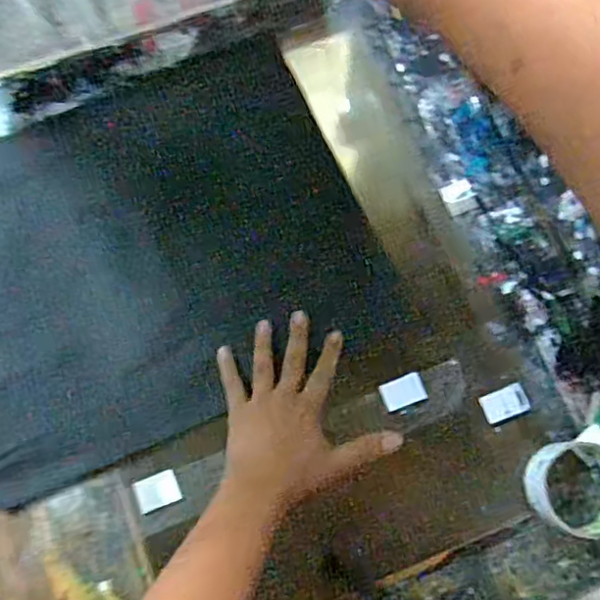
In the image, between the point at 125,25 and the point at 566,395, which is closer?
the point at 125,25

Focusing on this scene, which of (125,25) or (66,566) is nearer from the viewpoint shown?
(125,25)

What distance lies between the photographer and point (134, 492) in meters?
0.593

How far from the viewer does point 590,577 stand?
0.577 meters

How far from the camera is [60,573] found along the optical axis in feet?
1.889

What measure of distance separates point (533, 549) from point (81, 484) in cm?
43.9

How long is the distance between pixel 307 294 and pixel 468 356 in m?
0.175

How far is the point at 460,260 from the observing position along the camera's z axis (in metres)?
0.649

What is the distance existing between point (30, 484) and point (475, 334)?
1.528 feet

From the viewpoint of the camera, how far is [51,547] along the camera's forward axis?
58.2 cm

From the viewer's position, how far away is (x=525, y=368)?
61.8 centimetres

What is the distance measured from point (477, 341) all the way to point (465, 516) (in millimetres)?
171

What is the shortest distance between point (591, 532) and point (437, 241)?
1.029 ft

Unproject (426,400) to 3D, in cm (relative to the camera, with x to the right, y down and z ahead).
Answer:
(12.5, 9.9, 60.7)

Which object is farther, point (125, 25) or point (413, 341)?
point (413, 341)

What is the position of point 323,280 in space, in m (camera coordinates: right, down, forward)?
(0.024, -0.020, 0.637)

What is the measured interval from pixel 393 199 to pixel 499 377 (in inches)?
8.46

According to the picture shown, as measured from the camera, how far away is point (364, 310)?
2.077 ft

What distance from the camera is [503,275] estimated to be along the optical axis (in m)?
0.641

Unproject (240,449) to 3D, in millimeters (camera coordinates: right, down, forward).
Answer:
(-52, 132, 541)

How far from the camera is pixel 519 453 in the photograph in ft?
1.969
